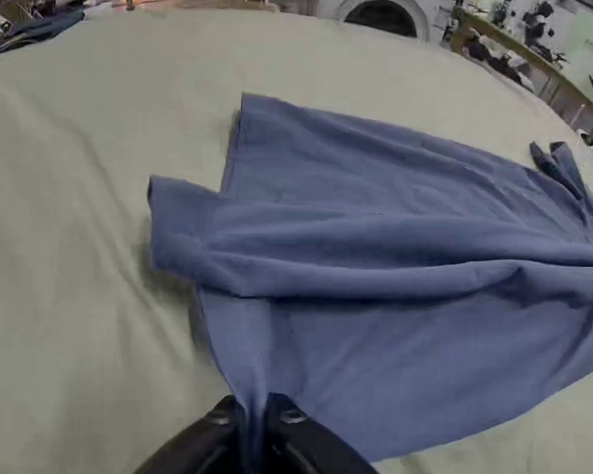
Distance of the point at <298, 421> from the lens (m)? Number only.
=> 0.092
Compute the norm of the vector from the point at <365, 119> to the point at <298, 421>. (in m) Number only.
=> 0.256
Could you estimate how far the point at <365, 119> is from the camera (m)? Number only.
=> 0.266
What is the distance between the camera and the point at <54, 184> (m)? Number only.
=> 0.169
